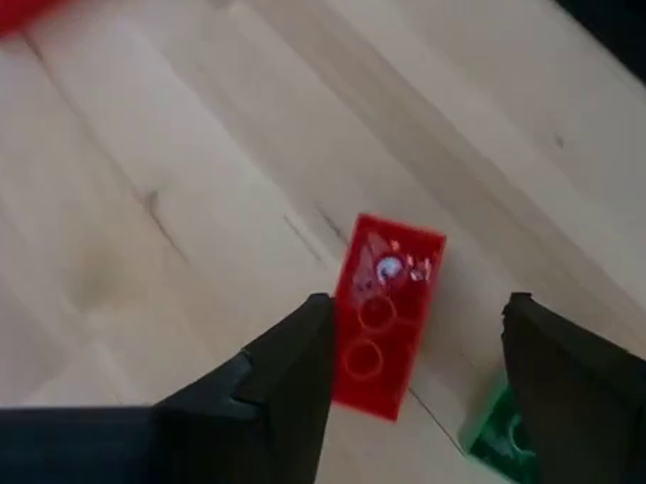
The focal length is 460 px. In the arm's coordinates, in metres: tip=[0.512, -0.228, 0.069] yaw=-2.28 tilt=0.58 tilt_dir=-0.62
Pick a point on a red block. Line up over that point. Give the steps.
Red block: at (385, 314)
Going straight down, the gripper lands at: (417, 320)
Error right in the image ≈ -0.011 m
Error up in the image ≈ 0.002 m
Image right, in the arm's axes = (cos(yaw), sin(yaw)) = (cos(-2.28), sin(-2.28)) = (-0.651, -0.759)
Image up, in the arm's axes = (-sin(yaw), cos(yaw)) = (0.759, -0.651)
Move = error right × image right + error up × image up = -0.011 × (-0.651, -0.759) + 0.002 × (0.759, -0.651) = (0.009, 0.007) m
New position = tip + move = (0.512, -0.228) + (0.009, 0.007) = (0.521, -0.221) m
Distance to move = √(0.009² + 0.007²) = 0.011 m
Lined up before the move (within 0.02 m)? 0.011 < 0.02, so yes
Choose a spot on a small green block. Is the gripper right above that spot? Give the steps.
Small green block: at (501, 430)
Going straight down, the gripper lands at: (417, 320)
Error right in the image ≈ 0.031 m
Error up in the image ≈ -0.039 m
Image right, in the arm's axes = (cos(yaw), sin(yaw)) = (cos(-2.28), sin(-2.28)) = (-0.651, -0.759)
Image up, in the arm's axes = (-sin(yaw), cos(yaw)) = (0.759, -0.651)
Move = error right × image right + error up × image up = 0.031 × (-0.651, -0.759) + (-0.039) × (0.759, -0.651) = (-0.050, 0.002) m
New position = tip + move = (0.512, -0.228) + (-0.050, 0.002) = (0.462, -0.226) m
Distance to move = √((-0.050)² + 0.002²) = 0.050 m
Lined up (within 0.02 m)? 0.050 ≥ 0.02, so no
